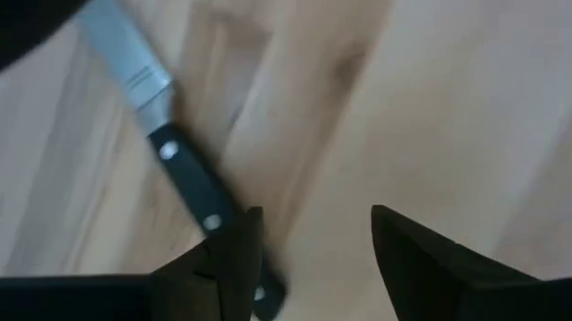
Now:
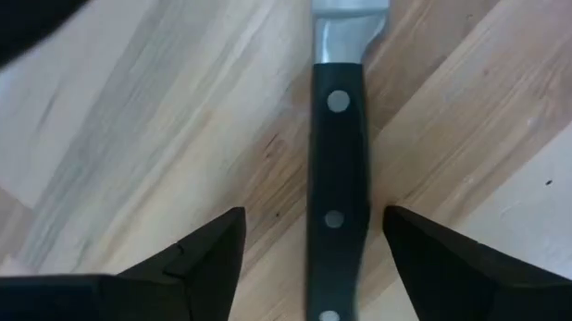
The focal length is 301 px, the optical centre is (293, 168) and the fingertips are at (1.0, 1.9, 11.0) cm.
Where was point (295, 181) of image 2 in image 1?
[178, 219]
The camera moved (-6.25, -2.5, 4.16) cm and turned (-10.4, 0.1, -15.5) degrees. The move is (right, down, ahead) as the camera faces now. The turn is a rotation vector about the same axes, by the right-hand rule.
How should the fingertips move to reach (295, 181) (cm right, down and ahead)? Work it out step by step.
In image 1: (178, 219)
Lens distortion: small
Without the rotation = (178, 219) rotated by (10.4, -0.1, 15.5) degrees = (176, 132)
Shift in x = 176 - 295 = -119 px
Pixels from centre = 176 - 293 = -117 px
Depth = (focal length * move right - pixels from centre * move ahead) / shift = (301 * (-6.25) - (-117) * 4.16) / (-119) = (-1881.25 - (-486.72)) / (-119) = -1394.53 / (-119) = 11.7 cm
Right of the camera = (x - centre x) * depth / focal length = (295 - 293) * 11.7 / 301 = 0.1 cm
Down from the camera = (y - centre y) * depth / focal length = (181 - 168) * 11.7 / 301 = 0.5 cm
From the fingertips = (right, down, depth) - fingertips = (0.1, 0.5, 11.7) - (1.0, 1.9, 11.0) = (-0.9, -1.4, 0.7) cm
Would the fingertips close on that exact spot? maybe
